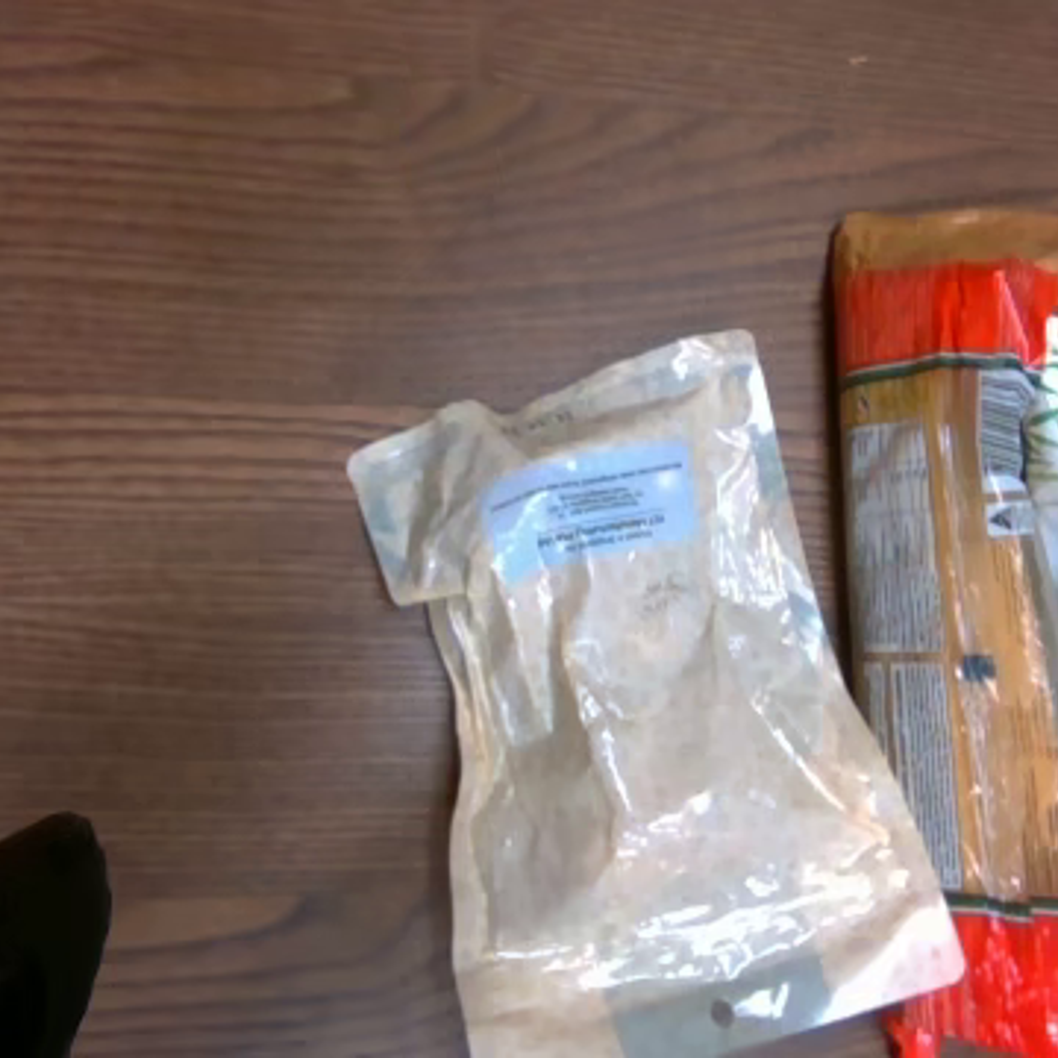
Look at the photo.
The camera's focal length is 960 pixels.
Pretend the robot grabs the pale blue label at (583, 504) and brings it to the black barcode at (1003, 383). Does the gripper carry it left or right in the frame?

right

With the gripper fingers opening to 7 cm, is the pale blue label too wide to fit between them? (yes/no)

no

